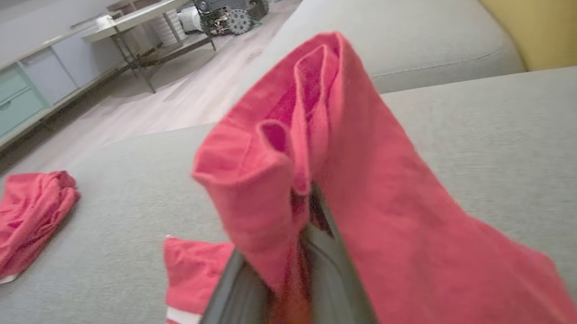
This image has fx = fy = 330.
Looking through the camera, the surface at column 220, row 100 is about 1.69 meters away.
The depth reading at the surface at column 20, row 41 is 2.24 meters.
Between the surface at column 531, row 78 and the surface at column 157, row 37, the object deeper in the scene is the surface at column 157, row 37.
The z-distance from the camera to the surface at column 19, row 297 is 0.33 meters.
